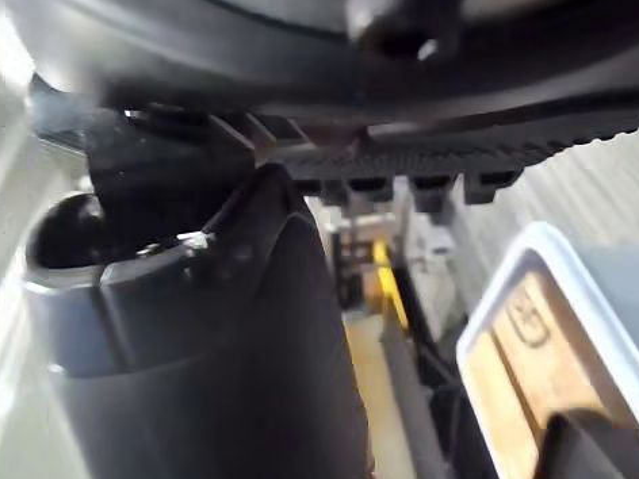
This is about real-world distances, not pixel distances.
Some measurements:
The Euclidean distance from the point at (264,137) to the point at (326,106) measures 2 cm.
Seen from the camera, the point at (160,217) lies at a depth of 7 cm.
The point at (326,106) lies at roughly 6 cm from the camera.
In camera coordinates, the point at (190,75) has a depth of 6 cm.
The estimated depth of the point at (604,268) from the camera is 40 cm.
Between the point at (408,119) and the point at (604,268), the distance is 44 cm.
